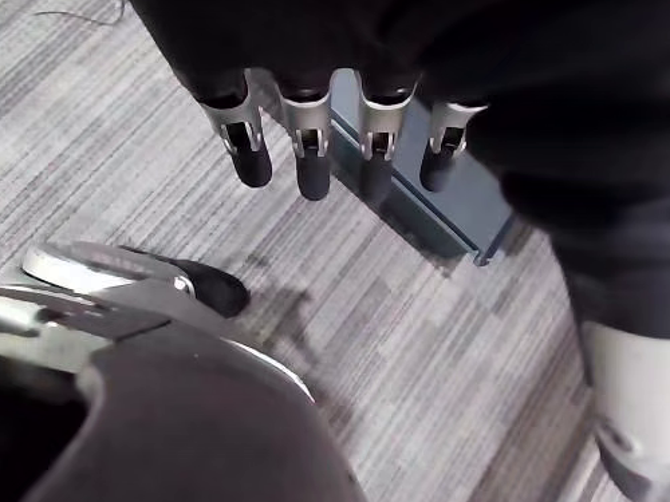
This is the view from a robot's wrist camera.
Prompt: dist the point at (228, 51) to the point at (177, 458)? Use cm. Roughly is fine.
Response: It's about 10 centimeters.

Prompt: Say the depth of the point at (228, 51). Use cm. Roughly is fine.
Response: Looks like 9 centimeters.

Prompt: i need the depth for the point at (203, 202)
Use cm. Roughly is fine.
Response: That's 62 centimeters.

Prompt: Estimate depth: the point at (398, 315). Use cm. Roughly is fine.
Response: Looks like 67 centimeters.

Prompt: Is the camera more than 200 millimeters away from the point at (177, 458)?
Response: No.

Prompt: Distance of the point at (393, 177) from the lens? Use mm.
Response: Roughly 538 millimeters.

